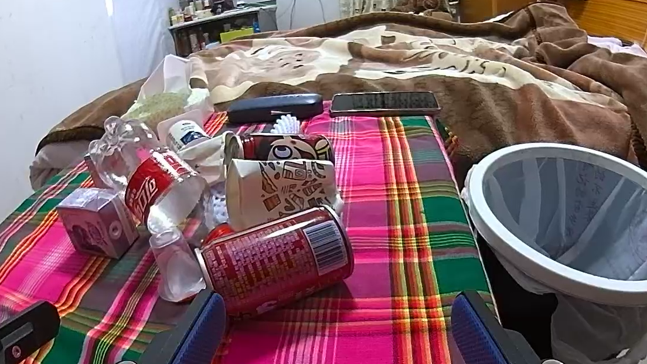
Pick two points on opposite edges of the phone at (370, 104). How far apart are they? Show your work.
Actual size ≈ 15.5 cm
Edges: (331, 104), (438, 104)
Apparent size = 438 - 331 = 107 px
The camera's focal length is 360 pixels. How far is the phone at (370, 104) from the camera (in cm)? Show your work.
Depth = focal length · actual size / apparent size = 360 · 15.5 / 107 = 52.1 cm
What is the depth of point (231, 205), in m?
0.261
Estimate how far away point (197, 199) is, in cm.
27.3
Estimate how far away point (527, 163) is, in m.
0.363
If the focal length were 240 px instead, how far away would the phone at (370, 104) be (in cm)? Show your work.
Depth = focal length · actual size / apparent size = 240 · 15.5 / 107 = 34.8 cm
